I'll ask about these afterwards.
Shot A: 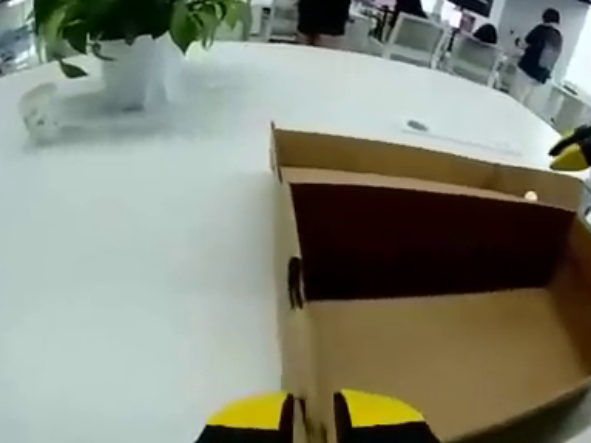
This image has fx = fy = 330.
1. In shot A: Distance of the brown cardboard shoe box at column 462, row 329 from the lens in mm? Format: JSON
{"answer_mm": 229}
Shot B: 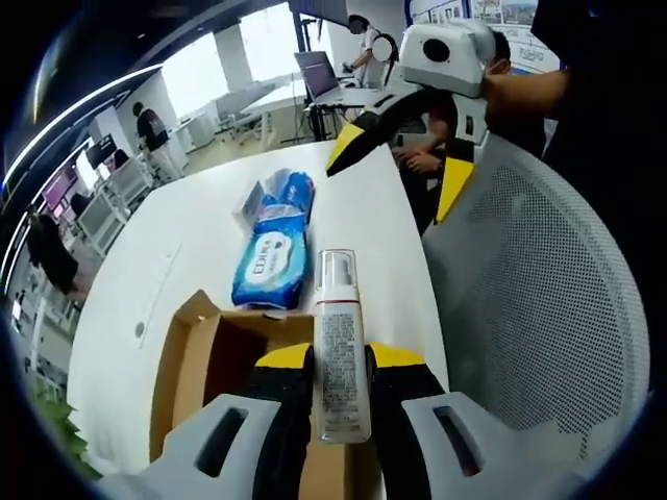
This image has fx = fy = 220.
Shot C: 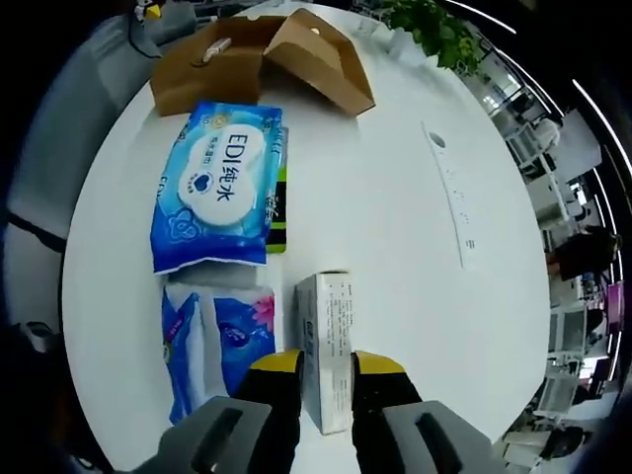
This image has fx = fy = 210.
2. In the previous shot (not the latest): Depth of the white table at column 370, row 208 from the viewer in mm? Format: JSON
{"answer_mm": 445}
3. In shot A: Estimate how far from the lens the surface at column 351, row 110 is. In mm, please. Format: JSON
{"answer_mm": 541}
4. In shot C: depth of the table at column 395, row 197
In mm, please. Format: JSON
{"answer_mm": 247}
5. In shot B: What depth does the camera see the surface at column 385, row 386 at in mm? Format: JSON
{"answer_mm": 70}
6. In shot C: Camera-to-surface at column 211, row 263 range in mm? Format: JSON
{"answer_mm": 169}
